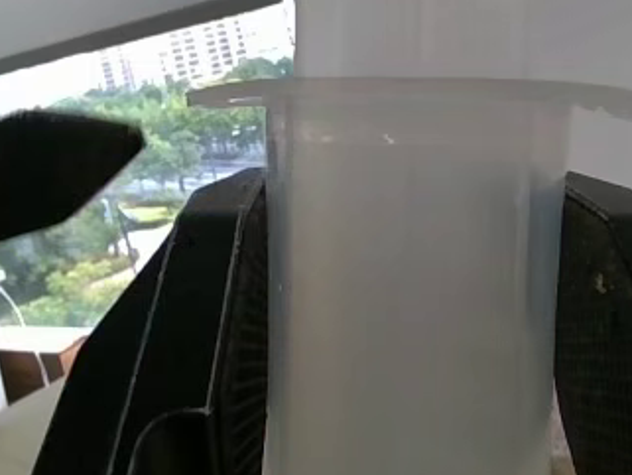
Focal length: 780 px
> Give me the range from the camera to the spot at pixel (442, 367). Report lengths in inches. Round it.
3 inches.
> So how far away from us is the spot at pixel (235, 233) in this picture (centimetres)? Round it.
8 centimetres.
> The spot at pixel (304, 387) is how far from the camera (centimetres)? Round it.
9 centimetres.
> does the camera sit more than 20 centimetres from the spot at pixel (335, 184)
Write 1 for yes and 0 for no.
0
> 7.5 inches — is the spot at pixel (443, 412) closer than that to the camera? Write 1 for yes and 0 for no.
1
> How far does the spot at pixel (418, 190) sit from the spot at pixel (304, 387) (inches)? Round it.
1 inch.
